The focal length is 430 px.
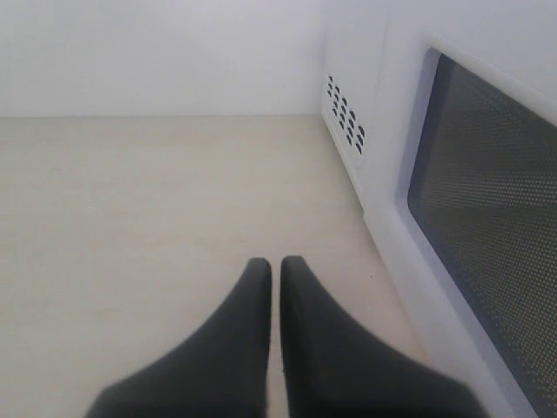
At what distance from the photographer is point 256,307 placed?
87 millimetres

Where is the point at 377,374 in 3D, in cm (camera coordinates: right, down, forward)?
(1.4, 2.6, 6.1)

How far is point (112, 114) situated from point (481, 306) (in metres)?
0.583

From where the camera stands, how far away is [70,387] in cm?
28.9

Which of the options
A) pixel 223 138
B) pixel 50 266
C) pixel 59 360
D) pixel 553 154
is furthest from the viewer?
pixel 223 138

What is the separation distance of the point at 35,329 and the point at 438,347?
0.295 meters

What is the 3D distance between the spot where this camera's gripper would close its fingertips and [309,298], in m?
0.030

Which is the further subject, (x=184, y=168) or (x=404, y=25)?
(x=184, y=168)

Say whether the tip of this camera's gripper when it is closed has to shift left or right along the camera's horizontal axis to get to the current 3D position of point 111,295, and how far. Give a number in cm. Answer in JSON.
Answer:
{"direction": "left", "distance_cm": 13.9}

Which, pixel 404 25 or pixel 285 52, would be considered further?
pixel 285 52

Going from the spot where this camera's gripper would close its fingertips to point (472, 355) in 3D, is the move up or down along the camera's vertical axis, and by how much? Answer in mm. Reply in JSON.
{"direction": "down", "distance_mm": 64}

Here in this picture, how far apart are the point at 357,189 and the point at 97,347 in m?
0.284

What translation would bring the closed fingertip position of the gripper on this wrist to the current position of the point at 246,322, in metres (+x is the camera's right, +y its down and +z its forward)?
(-0.007, -0.007, -0.040)

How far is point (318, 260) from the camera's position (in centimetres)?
40.6

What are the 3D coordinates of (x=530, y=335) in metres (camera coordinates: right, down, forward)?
(0.125, 0.072, 0.214)

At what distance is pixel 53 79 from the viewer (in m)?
0.621

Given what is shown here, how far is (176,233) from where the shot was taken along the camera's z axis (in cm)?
43.1

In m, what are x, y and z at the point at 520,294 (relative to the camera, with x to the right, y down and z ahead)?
(0.124, 0.054, 0.221)

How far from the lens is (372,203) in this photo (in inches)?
16.15

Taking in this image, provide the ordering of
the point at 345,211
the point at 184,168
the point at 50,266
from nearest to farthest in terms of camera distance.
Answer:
1. the point at 50,266
2. the point at 345,211
3. the point at 184,168

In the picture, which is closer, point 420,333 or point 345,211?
point 420,333

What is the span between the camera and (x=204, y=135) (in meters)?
0.624

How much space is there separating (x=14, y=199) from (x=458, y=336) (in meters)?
0.452

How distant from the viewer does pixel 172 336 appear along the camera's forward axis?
0.327 metres

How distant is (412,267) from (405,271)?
0.027 meters

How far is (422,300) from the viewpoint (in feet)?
1.043

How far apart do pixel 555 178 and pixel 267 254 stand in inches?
10.30
